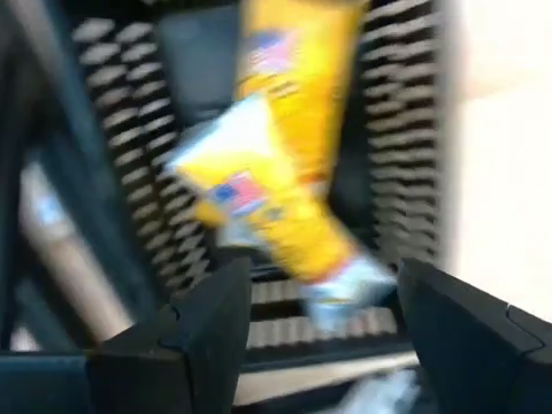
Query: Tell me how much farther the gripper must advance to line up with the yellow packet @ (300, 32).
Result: approx. 3.6 cm
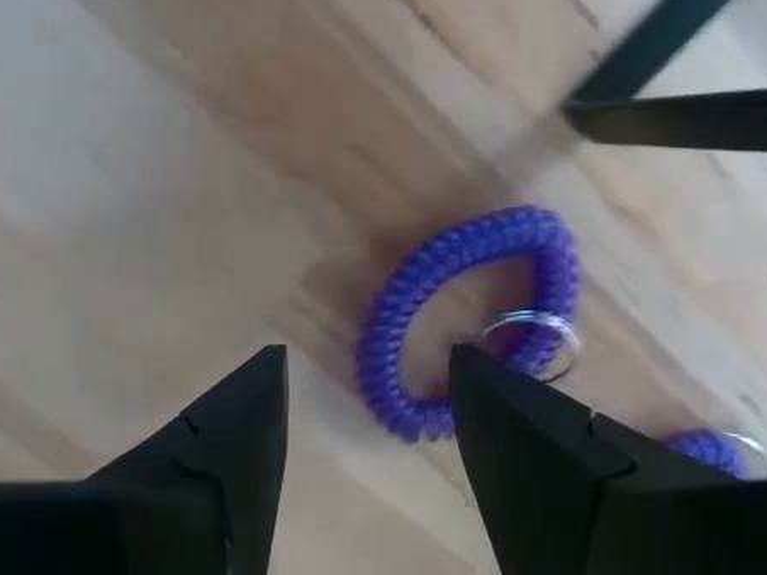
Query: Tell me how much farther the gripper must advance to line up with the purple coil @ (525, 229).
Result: approx. 2.3 cm
